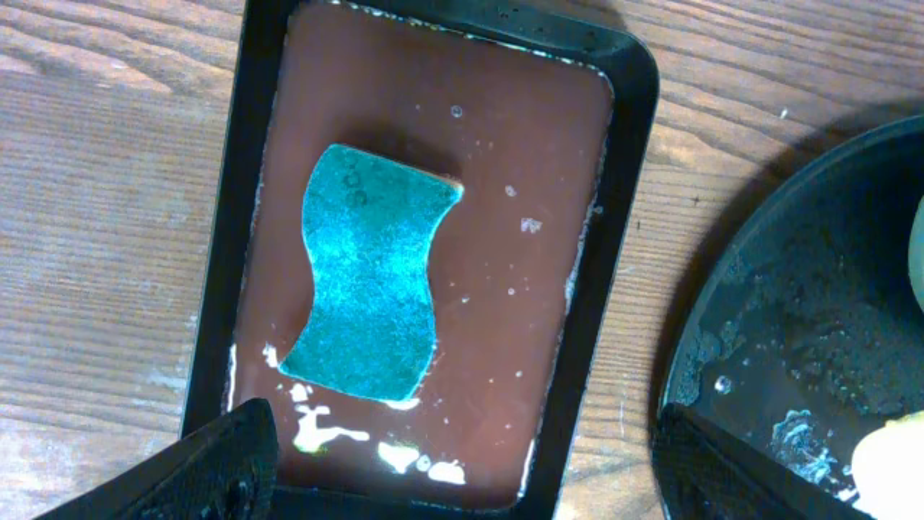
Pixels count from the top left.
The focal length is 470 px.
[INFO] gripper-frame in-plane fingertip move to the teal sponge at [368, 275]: 4.5 cm to the left; 3.1 cm down
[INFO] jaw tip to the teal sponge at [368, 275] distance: 13.6 cm
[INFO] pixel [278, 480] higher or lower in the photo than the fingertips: lower
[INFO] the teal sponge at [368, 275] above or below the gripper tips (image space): above
